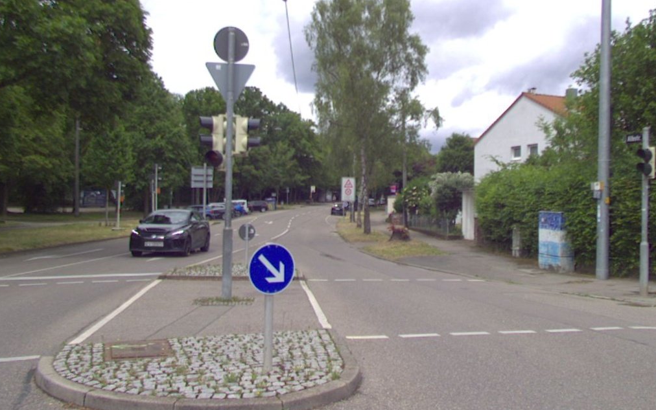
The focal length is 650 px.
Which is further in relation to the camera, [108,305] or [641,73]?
[641,73]

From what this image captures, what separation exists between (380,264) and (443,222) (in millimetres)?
13979

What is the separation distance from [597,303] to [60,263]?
1596cm

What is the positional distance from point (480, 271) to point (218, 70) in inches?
437

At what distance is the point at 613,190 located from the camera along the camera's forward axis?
16430 mm

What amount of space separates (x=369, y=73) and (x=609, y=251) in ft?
63.7

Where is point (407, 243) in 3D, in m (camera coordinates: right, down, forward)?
(3.10, 1.45, 25.06)

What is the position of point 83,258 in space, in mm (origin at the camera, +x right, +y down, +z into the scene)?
(-8474, 1824, 22592)

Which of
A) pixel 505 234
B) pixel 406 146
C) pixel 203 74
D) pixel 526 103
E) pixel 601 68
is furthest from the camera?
pixel 526 103

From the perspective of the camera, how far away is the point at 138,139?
48.9 m

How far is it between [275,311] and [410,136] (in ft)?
80.1

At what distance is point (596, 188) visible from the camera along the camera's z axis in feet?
54.1

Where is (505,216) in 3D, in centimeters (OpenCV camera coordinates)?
(609, 38, 2207)

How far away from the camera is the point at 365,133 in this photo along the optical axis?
3417 cm

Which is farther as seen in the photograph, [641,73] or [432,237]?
[432,237]

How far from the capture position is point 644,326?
9.56m

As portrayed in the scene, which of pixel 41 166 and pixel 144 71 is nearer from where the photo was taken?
pixel 144 71

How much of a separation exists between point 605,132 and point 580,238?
11.5 ft

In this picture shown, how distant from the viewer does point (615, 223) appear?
16.6 metres

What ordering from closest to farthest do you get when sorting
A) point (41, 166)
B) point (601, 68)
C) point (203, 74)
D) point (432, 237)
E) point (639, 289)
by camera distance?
1. point (203, 74)
2. point (639, 289)
3. point (601, 68)
4. point (432, 237)
5. point (41, 166)

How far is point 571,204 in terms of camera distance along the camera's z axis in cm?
1784

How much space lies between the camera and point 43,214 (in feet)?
175

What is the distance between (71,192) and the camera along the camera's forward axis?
55.0 meters
